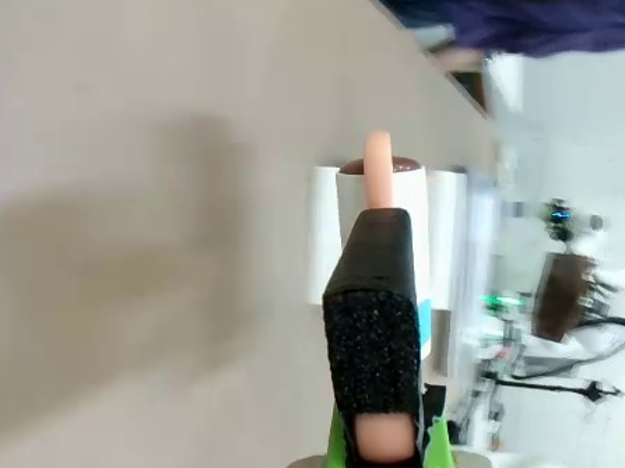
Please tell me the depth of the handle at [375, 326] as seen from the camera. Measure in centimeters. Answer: Maybe 9.7 centimeters.
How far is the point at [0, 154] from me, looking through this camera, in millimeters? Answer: It's 158 millimeters away.
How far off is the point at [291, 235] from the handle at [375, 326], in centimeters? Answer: approx 25.2 centimeters
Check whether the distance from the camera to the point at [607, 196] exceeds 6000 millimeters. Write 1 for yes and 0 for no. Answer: 0
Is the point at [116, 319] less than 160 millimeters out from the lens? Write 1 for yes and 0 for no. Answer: 0
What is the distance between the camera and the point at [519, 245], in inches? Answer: The point at [519, 245] sits about 133.9 inches away.
